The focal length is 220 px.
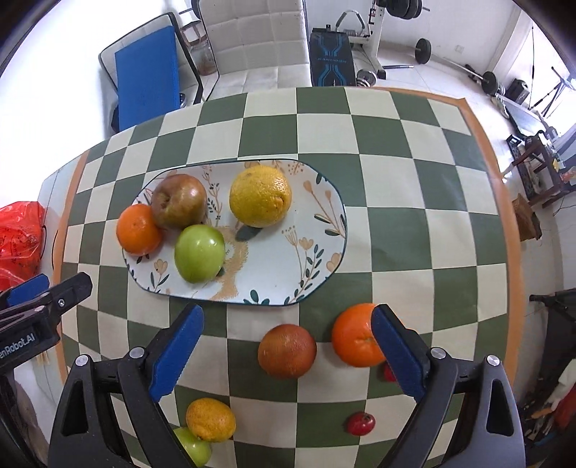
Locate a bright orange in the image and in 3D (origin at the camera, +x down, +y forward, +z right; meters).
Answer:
(139, 229), at (-0.017, 0.210, -0.165)

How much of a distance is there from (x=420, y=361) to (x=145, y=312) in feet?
0.99

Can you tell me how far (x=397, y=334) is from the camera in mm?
82

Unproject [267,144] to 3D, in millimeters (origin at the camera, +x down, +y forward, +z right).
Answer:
(-134, 277, -25)

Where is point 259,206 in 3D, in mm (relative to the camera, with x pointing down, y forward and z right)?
(-34, 194, -24)

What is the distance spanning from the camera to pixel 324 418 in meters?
0.20

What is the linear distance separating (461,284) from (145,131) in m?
0.56

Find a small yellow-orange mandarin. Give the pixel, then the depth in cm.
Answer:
[211,419], 16.7 cm

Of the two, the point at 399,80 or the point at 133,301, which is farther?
the point at 399,80

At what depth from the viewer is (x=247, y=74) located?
727mm

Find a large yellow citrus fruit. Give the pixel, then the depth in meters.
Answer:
[260,195], 0.192 meters

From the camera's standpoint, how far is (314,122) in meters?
0.28

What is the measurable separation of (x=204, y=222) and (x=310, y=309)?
15.8 centimetres

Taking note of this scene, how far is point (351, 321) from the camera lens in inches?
7.22

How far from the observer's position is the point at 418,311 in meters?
0.21

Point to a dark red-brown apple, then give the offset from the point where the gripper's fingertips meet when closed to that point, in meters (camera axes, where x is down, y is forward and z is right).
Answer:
(179,206), offset (-0.074, 0.072, -0.108)

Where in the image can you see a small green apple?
(194,446)

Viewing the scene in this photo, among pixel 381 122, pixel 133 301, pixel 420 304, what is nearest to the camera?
pixel 420 304

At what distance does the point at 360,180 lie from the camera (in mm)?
254

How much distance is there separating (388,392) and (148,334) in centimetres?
31.0

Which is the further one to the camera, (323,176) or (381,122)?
(381,122)

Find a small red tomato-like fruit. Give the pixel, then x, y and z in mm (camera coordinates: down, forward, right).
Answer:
(361, 423), at (195, 173, 82)

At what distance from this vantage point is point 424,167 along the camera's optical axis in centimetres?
25.0
